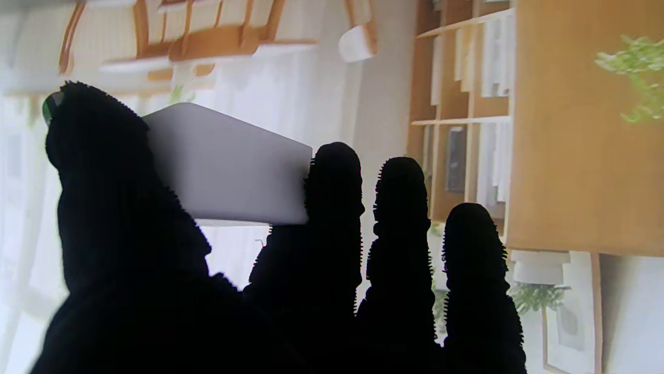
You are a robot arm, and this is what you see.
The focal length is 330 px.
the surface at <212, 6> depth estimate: 52 cm
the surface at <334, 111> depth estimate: 43 cm
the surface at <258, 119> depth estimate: 46 cm
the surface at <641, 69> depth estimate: 34 cm
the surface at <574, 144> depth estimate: 35 cm
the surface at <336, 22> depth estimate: 45 cm
